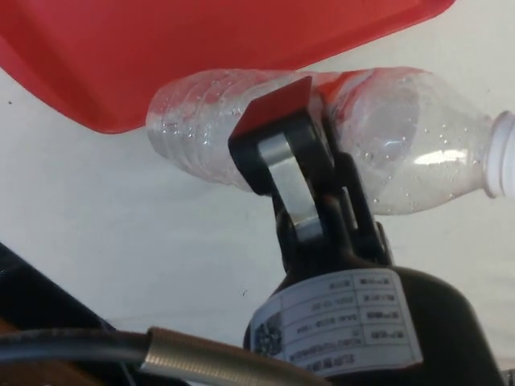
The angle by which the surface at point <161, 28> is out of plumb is 88°.
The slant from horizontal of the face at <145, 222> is 0°.
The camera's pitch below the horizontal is 45°.
